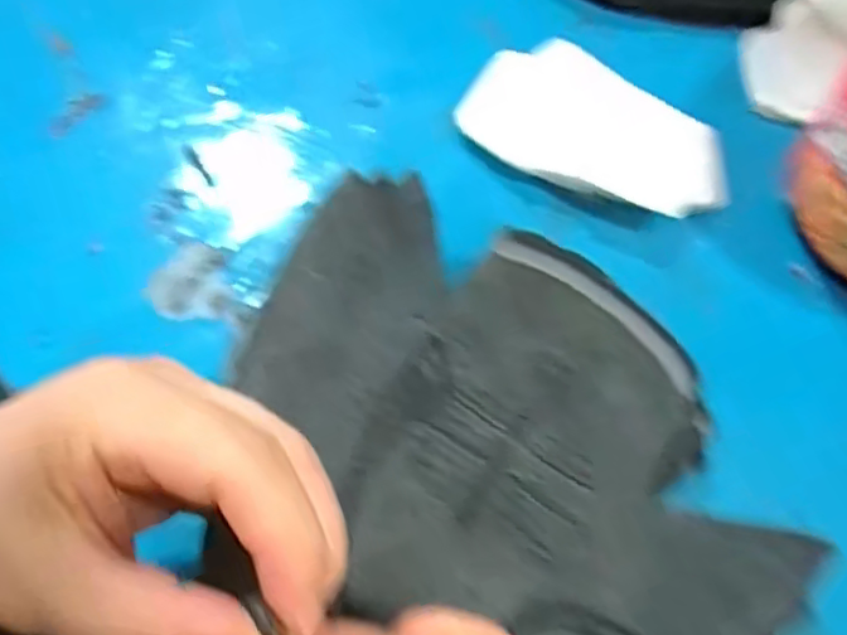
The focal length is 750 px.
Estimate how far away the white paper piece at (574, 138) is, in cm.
32.5
